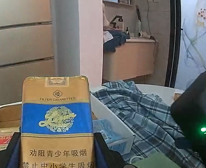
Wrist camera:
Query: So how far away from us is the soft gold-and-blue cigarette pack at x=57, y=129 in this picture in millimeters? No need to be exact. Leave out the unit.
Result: 103
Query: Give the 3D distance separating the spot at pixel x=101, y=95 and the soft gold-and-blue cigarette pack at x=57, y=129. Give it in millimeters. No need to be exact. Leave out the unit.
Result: 368
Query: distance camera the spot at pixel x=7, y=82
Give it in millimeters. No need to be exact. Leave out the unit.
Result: 958
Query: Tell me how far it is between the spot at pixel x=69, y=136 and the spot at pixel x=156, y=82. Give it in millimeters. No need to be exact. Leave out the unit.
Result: 2249
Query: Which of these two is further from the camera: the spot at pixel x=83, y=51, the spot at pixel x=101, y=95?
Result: spot at pixel x=83, y=51
